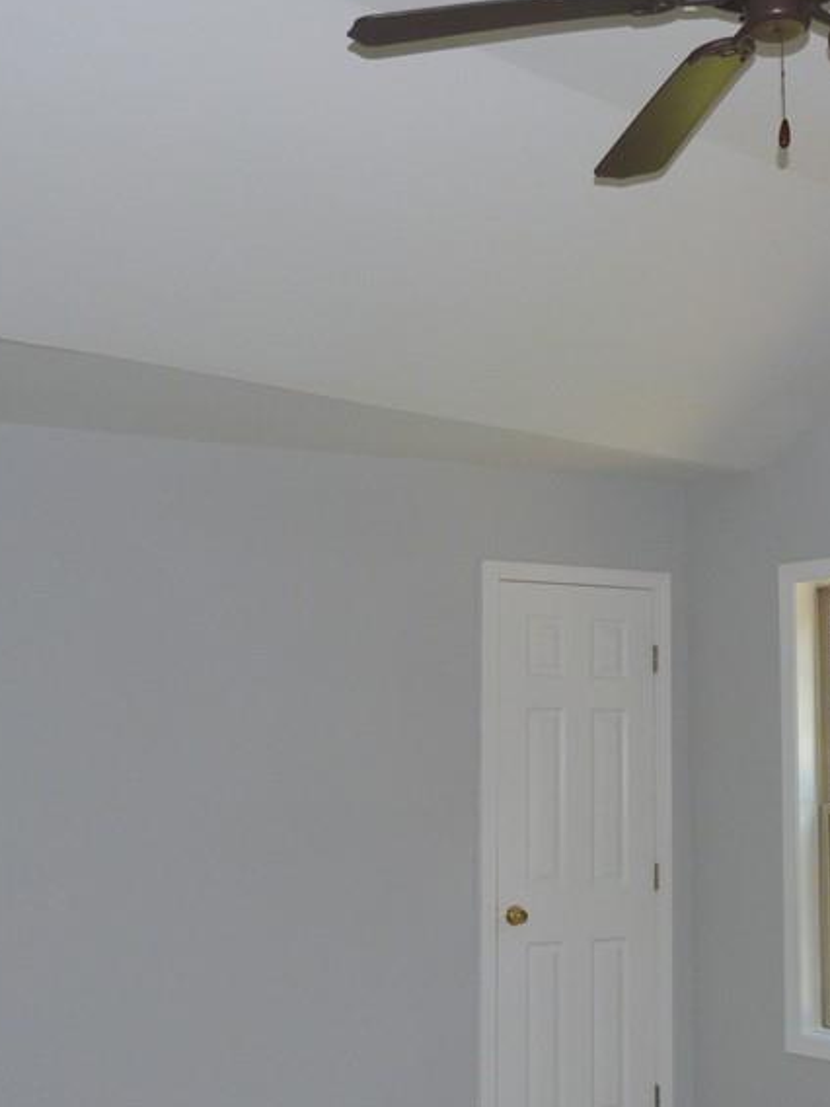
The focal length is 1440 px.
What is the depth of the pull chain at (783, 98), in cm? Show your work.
Edge pixels: (784, 47), (784, 164)
True span ≈ 18.4 cm
Span in pixels = 164 - 47 = 117 px
Distance from the camera = focal length * true span / span in pixels = 1440 * 18.4 / 117 = 226.5 cm
